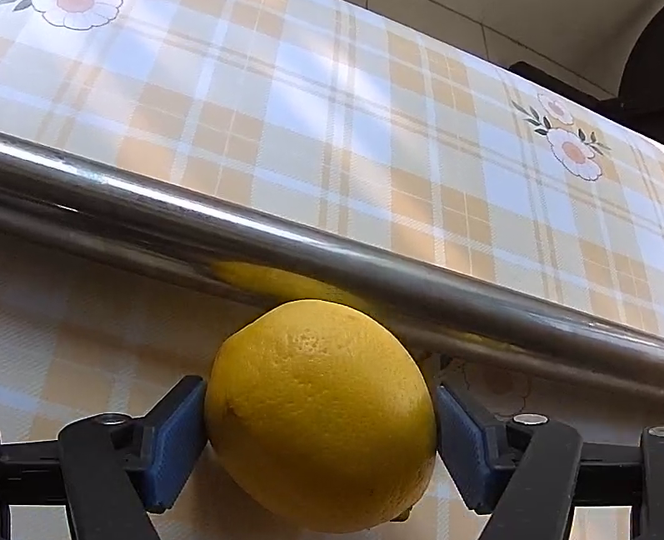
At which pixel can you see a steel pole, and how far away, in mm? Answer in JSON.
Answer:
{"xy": [162, 197], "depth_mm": 169}

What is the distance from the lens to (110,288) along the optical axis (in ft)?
0.587

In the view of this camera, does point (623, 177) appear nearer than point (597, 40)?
Yes

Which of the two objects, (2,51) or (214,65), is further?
(214,65)

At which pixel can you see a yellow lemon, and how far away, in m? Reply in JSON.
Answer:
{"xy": [321, 421], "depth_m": 0.126}

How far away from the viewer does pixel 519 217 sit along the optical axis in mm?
279

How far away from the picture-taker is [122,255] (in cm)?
17.1

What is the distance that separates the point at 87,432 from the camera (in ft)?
0.324

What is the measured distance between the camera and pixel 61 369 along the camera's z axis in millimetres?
161

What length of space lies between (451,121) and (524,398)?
140 mm

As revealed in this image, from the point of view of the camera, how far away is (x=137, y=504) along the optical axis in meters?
0.077

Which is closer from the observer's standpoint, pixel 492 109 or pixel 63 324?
pixel 63 324

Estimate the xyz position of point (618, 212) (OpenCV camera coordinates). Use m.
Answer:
(0.160, -0.031, 0.320)

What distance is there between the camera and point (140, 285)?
0.602 ft

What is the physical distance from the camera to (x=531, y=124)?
32.7 centimetres

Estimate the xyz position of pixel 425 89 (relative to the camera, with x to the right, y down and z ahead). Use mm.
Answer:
(47, -89, 299)

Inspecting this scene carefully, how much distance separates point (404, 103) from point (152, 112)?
4.79 inches

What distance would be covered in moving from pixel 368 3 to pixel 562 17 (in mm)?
475

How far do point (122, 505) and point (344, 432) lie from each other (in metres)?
0.058
